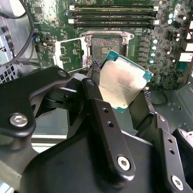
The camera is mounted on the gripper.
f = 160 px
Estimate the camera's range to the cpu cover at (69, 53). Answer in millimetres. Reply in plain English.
In camera coordinates, the cpu cover at (69, 53) has a depth of 327 mm.

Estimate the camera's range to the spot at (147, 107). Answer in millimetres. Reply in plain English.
In camera coordinates, the spot at (147, 107) has a depth of 129 mm.

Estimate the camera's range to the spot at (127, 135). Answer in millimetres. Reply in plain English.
In camera coordinates, the spot at (127, 135) has a depth of 87 mm.

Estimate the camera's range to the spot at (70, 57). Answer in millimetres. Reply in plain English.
In camera coordinates, the spot at (70, 57) has a depth of 333 mm.

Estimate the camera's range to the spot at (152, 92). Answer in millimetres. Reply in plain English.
In camera coordinates, the spot at (152, 92) has a depth of 352 mm.

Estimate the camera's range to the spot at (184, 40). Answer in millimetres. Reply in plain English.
In camera coordinates, the spot at (184, 40) has a depth of 283 mm.

